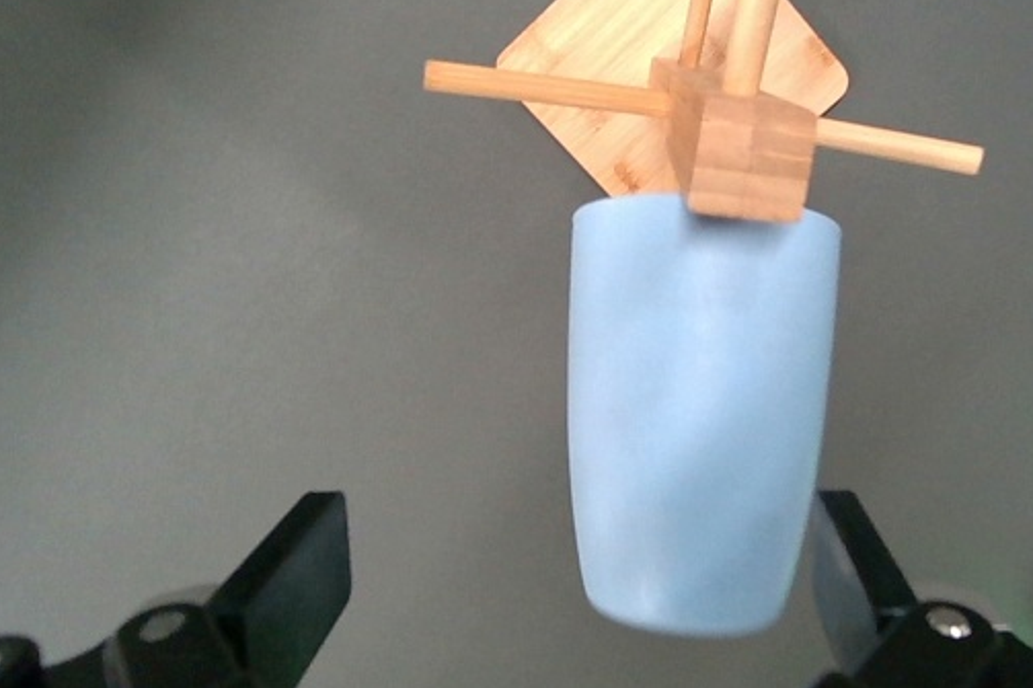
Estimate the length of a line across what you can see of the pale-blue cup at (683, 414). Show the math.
True span ≈ 6.8 cm
Edge pixels: (569, 408), (823, 423)
Span in pixels = √((823 − 569)² + (423 − 408)²) = 254 px
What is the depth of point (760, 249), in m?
0.190
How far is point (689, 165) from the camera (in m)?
0.175
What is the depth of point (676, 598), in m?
0.197
